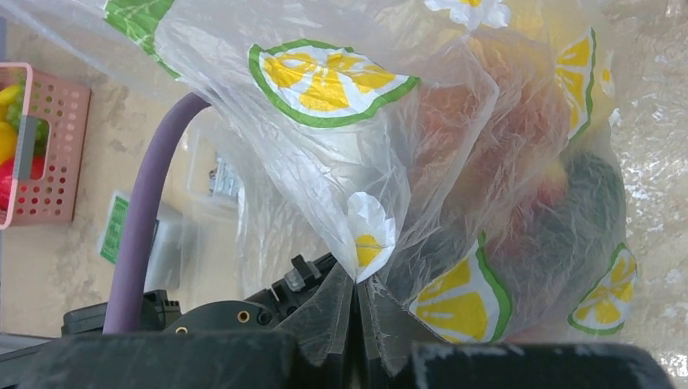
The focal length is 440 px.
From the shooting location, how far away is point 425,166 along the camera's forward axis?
149 mm

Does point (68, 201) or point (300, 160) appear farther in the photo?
point (68, 201)

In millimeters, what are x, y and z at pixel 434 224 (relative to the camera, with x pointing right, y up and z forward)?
(33, -11, 158)

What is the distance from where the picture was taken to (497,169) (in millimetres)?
186

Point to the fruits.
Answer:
[520,172]

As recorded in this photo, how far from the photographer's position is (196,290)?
0.504m

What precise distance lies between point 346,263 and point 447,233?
0.180 feet

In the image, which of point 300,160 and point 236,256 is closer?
point 300,160

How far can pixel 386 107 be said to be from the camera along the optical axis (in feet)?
0.458

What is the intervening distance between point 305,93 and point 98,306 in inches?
6.64

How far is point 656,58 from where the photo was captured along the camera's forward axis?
304mm

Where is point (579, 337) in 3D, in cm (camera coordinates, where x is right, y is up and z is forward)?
(15.3, -9.3, 27.3)

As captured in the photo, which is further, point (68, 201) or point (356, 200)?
point (68, 201)

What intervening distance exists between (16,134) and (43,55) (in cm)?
15.1

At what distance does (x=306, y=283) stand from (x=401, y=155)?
4.97 inches

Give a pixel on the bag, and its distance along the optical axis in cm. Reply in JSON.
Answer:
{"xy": [330, 82], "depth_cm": 14.2}

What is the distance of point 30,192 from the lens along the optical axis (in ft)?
1.841

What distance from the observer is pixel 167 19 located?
157 millimetres

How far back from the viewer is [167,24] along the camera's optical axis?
15.5 cm
